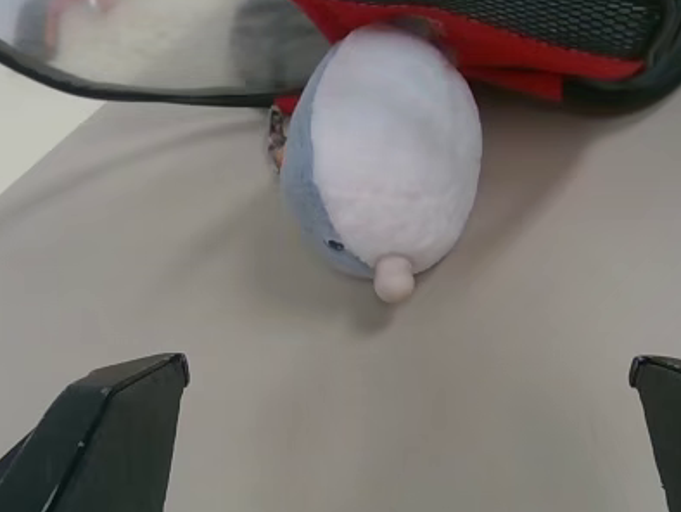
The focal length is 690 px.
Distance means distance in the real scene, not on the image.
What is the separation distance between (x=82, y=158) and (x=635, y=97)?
27.9 cm

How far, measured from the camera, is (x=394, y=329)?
0.233 meters

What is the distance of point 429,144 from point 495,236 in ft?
0.159

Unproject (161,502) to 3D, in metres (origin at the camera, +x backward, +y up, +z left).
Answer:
(-0.089, -0.033, 0.024)

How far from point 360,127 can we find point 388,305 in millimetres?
65

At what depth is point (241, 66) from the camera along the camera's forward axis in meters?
0.304

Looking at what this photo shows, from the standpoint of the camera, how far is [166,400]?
9.3 cm

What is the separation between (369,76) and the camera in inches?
8.55

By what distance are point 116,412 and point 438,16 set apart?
6.99 inches

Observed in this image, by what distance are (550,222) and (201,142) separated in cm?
18.3

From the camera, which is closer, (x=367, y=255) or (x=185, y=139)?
(x=367, y=255)

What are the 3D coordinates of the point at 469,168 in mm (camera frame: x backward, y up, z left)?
(-229, 29, -42)

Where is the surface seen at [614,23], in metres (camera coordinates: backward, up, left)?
(-0.193, 0.064, -0.075)

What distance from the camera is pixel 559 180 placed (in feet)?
0.824

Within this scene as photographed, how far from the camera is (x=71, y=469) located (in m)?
0.063

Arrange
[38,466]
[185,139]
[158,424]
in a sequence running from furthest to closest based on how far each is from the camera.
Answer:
[185,139]
[158,424]
[38,466]

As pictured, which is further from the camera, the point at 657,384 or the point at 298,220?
the point at 298,220

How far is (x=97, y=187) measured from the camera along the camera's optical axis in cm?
35.6

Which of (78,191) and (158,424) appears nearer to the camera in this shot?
(158,424)

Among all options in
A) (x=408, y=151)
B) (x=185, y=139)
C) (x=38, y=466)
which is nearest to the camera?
(x=38, y=466)

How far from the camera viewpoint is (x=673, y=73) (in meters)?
0.249

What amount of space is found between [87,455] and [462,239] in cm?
19.7

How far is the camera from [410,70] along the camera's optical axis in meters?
0.220
